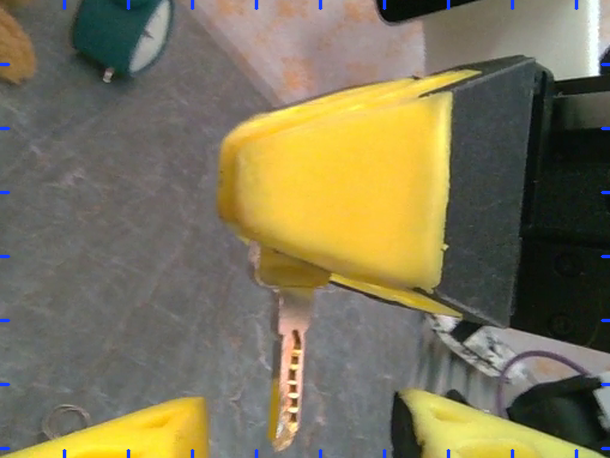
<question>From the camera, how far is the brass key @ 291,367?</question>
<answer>91 millimeters</answer>
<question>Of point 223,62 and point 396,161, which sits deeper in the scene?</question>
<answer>Point 223,62</answer>
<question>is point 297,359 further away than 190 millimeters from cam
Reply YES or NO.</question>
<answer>NO</answer>
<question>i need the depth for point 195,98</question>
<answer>509 millimeters</answer>
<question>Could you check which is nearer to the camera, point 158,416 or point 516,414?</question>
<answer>Point 158,416</answer>
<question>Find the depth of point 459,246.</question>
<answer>88 millimeters</answer>
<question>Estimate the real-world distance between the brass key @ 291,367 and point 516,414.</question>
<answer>364 millimeters</answer>
